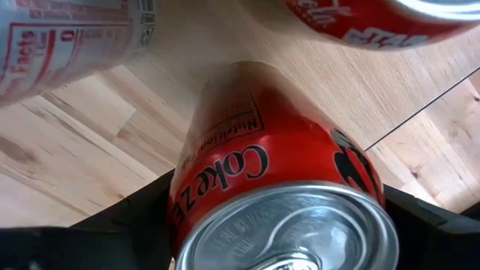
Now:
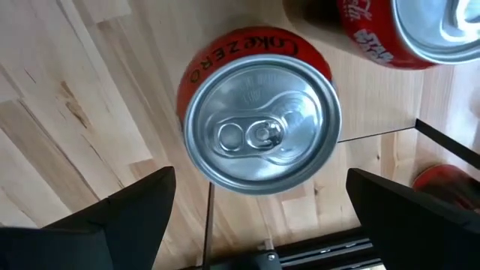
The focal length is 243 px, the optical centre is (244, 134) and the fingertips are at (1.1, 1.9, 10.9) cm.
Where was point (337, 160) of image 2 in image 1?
[421, 131]
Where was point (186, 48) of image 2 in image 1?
[187, 110]
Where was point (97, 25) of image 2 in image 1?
[117, 136]
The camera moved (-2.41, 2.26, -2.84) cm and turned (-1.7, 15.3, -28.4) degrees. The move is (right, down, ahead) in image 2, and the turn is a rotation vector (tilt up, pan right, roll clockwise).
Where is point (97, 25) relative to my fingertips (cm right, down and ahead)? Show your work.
Same point in image 1: (117, 136)
Lens distortion: small
Corrected for the turn = (117, 136) rotated by (1.7, -15.3, 28.4) degrees = (41, 38)
Parallax in x = 41 - 97 = -56 px
Pixels from centre = 41 - 244 = -203 px
Depth = (focal length * move right - pixels from centre * move ahead) / parallax = (243 * (-2.41) - (-203) * (-2.84)) / (-56) = (-585.63 - 576.52) / (-56) = -1162.15 / (-56) = 20.8 cm
Right of the camera ≈ -12.8 cm
Down from the camera ≈ -9.4 cm
From the fingertips = (right, down, depth) - fingertips = (-12.8, -9.4, 20.8) - (1.1, 1.9, 10.9) = (-13.9, -11.3, 9.9) cm
Between the fingers? no
